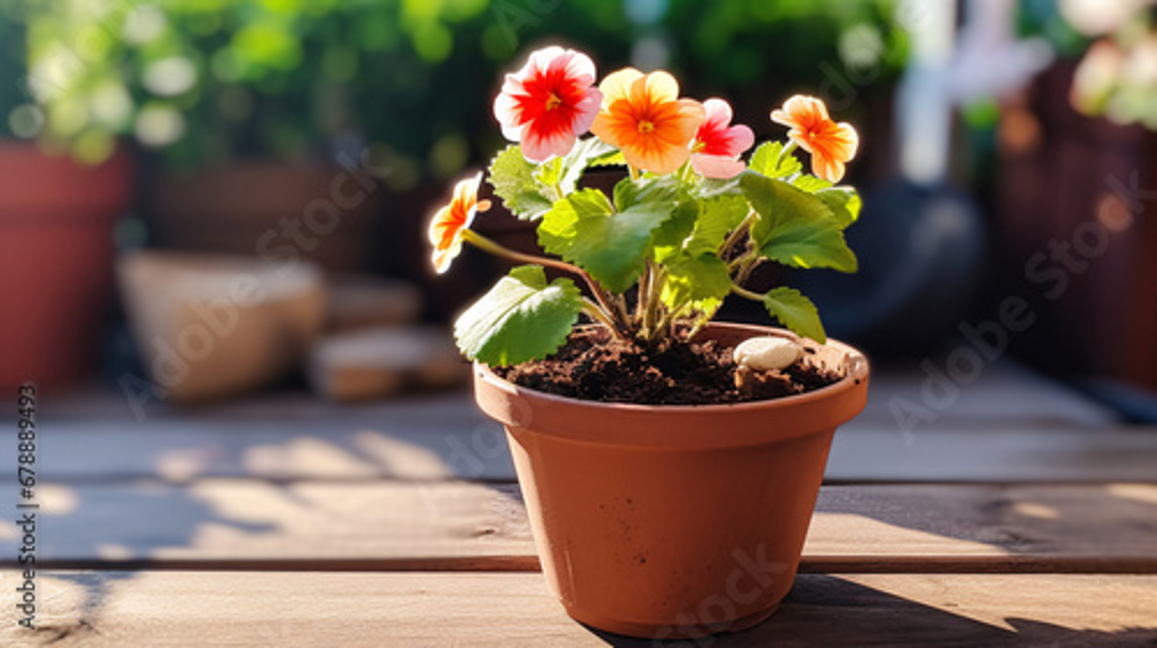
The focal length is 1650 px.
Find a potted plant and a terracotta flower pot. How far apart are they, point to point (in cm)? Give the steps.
Potted plant: pixel (653, 366), depth ≈ 66.2 cm
Terracotta flower pot: pixel (674, 496), depth ≈ 61.4 cm
Offset in the image plane ≈ 4.7 cm
Depth offset = 66.2 − 61.4 = 4.8 cm
Distance = √(offset in the image plane² + depth offset²) = √(4.7² + 4.8²) = 6.7 cm
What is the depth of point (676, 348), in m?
0.67
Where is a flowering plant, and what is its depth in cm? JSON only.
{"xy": [644, 214], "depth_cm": 61.4}
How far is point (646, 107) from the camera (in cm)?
62.8
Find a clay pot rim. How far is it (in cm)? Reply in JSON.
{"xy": [679, 417], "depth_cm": 59.9}
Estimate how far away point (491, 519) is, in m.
0.74
